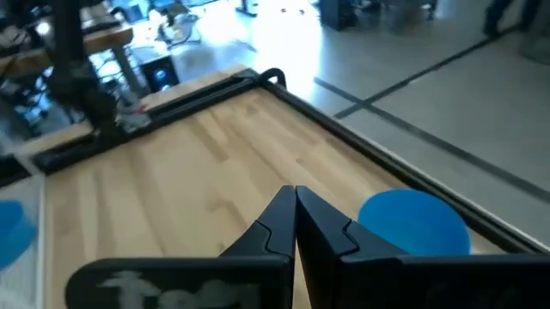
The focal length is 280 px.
Query: lateral delta fingertips to the blue bowl located at x=404, y=215
Round it.
Result: Right by 0.16 metres
